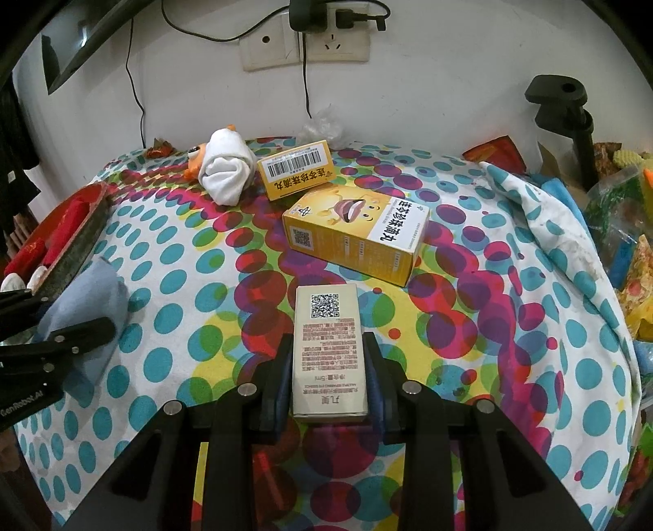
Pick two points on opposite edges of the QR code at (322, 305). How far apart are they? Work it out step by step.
True size ~ 1.2 cm
Endpoints: (311, 306), (338, 305)
Apparent size = sqrt((338 - 311)**2 + (306 - 305)**2) = 27 px
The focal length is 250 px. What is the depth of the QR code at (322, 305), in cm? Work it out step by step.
Distance from the camera = focal length * true size / apparent size = 250 * 1.2 / 27 = 11.1 cm
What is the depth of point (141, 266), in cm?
17.5
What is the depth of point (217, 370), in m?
0.120
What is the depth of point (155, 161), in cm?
34.3
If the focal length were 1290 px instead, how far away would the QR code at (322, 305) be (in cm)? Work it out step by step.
Distance from the camera = focal length * true size / apparent size = 1290 * 1.2 / 27 = 57.3 cm
